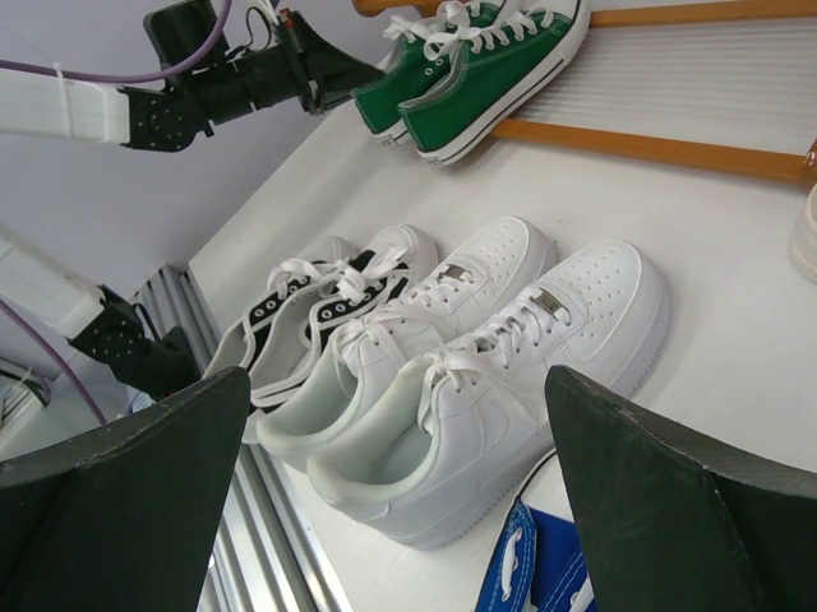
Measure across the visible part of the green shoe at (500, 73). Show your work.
True size ~ 10.1 cm
Opposite edges: (461, 28), (524, 100)
Size in the image = sqrt((524 - 461)**2 + (100 - 28)**2) = 96 px
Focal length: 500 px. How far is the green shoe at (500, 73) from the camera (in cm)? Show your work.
Distance from the camera = focal length * true size / size in the image = 500 * 10.1 / 96 = 52.6 cm
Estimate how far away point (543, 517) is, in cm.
30.0
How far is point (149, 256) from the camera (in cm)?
87.8
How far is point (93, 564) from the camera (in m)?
0.07
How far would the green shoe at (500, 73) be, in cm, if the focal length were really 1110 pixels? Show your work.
Distance from the camera = focal length * true size / size in the image = 1110 * 10.1 / 96 = 116.8 cm
